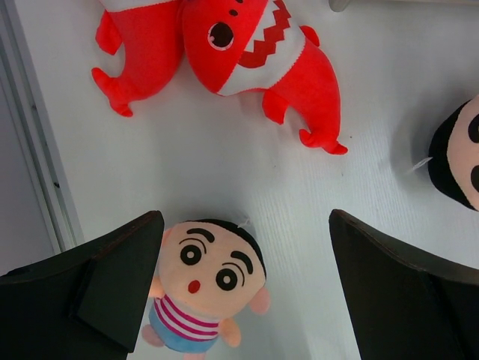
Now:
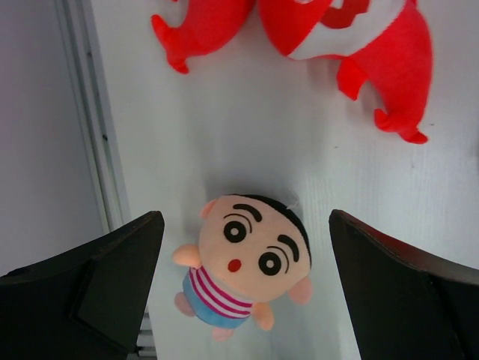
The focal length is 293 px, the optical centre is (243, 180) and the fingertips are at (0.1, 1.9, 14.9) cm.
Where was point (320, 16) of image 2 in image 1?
[238, 59]
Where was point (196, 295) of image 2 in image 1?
[162, 324]
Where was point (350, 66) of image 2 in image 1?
[272, 96]
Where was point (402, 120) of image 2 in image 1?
[323, 136]
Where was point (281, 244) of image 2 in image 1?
[235, 260]
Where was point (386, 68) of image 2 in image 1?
[302, 95]
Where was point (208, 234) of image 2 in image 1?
[166, 261]
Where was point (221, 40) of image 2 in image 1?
[158, 84]
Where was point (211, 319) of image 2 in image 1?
[180, 345]
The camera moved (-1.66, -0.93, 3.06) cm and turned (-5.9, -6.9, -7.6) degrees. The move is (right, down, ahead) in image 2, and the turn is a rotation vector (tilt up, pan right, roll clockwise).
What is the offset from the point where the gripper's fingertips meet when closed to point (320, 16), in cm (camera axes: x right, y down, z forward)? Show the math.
In image 1: (238, 59)
Lens distortion: small
Corrected for the turn = (238, 59) rotated by (5.9, 6.9, 7.6) degrees = (293, 24)
Shift in x = 293 - 320 = -27 px
Pixels from centre = 293 - 243 = 50 px
Depth = (focal length · move right - pixels from centre · move ahead) / shift = (293 · (-1.66) - 50 · 3.06) / (-27) = (-486.38 - 153) / (-27) = -639.38 / (-27) = 23.7 cm
Right of the camera ≈ 6.3 cm
Down from the camera ≈ -13.4 cm
Offset = (right, down, depth) - fingertips = (6.3, -13.4, 23.7) - (0.1, 1.9, 14.9) = (6.2, -15.3, 8.8) cm
Is that point where the fingertips would close? no
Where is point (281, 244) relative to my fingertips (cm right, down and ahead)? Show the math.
In image 1: (235, 260)
Lens distortion: small
Corrected for the turn = (235, 260) rotated by (5.9, 6.9, 7.6) degrees = (262, 229)
Shift in x = 262 - 281 = -19 px
Pixels from centre = 262 - 243 = 19 px
Depth = (focal length · move right - pixels from centre · move ahead) / shift = (293 · (-1.66) - 19 · 3.06) / (-19) = (-486.38 - 58.14) / (-19) = -544.52 / (-19) = 28.7 cm
Right of the camera = (x - centre x) · depth / focal length = (281 - 243) · 28.7 / 293 = 3.7 cm
Down from the camera = (y - centre y) · depth / focal length = (244 - 180) · 28.7 / 293 = 6.3 cm
Offset = (right, down, depth) - fingertips = (3.7, 6.3, 28.7) - (0.1, 1.9, 14.9) = (3.6, 4.4, 13.8) cm
Is that point where the fingertips would close? no
